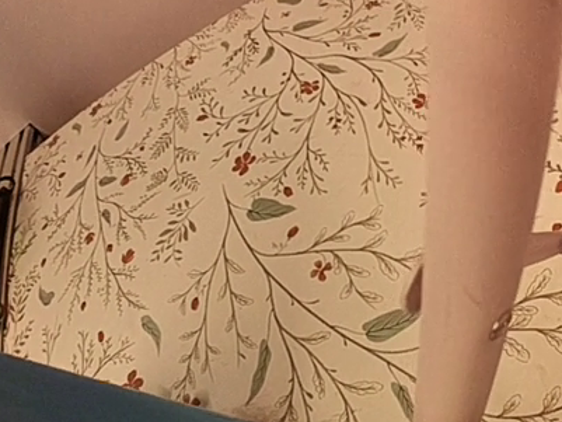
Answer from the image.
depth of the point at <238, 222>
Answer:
Around 11.8 inches
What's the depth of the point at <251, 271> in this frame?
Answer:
Around 10.7 inches
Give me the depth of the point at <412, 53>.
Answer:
Around 12.6 inches
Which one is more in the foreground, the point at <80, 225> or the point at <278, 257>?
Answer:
The point at <278, 257>
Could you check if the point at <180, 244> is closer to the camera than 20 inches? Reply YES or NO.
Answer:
YES
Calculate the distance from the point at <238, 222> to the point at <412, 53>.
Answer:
Around 6.7 inches
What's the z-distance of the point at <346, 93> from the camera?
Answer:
Around 12.7 inches
